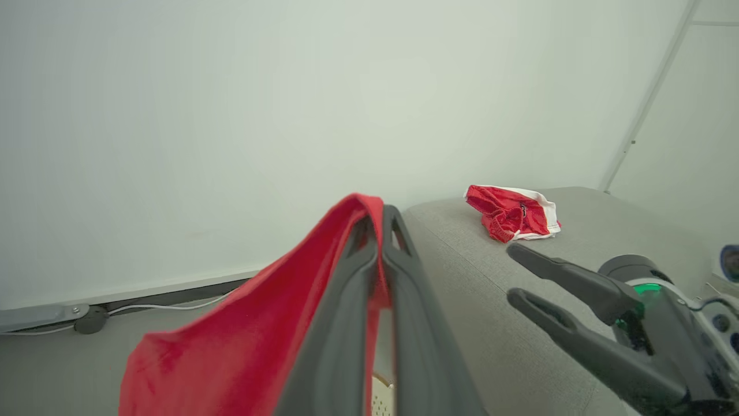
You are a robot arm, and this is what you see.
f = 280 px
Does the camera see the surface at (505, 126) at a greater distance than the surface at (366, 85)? yes
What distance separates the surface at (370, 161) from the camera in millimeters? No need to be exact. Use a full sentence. The depth of the surface at (370, 161) is 765 millimeters.
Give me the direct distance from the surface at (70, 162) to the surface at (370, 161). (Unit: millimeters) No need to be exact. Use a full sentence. A string stretched from the surface at (70, 162) to the surface at (370, 161) would measure 605 millimeters.
